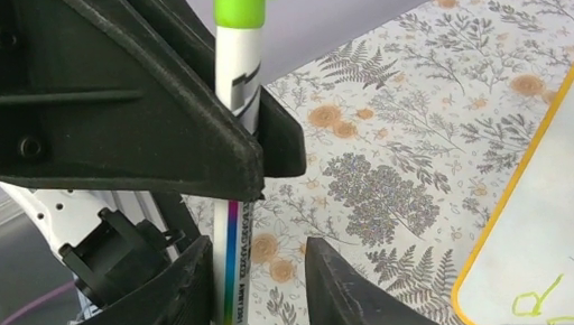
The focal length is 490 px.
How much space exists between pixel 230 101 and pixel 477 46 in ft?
2.250

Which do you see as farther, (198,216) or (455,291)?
(198,216)

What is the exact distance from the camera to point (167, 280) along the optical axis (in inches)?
4.00

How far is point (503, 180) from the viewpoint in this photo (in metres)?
0.556

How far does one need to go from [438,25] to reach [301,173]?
2.339 ft

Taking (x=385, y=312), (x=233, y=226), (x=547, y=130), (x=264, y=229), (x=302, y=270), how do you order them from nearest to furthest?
(x=385, y=312) < (x=233, y=226) < (x=547, y=130) < (x=302, y=270) < (x=264, y=229)

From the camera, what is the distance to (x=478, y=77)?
2.202ft

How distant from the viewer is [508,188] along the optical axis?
1.316 ft

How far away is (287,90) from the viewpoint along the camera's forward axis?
0.733m

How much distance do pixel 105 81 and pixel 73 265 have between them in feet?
1.123

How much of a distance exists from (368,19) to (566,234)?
0.556 meters

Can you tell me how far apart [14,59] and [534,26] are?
0.744m

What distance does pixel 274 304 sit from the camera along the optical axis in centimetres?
51.1

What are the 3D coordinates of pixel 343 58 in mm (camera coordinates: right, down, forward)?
(85, -157, 754)

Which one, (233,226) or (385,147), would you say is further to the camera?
(385,147)

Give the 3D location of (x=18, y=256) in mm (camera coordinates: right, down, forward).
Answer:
(-360, 125, 625)

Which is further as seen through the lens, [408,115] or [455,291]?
[408,115]

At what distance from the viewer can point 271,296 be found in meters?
0.517

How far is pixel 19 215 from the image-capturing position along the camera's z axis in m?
0.674

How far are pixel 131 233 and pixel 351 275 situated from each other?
0.361 meters

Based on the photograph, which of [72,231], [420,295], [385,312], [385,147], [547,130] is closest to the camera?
[385,312]

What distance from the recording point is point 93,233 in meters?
0.422

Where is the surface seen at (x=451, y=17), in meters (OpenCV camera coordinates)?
(0.251, -0.222, 0.767)
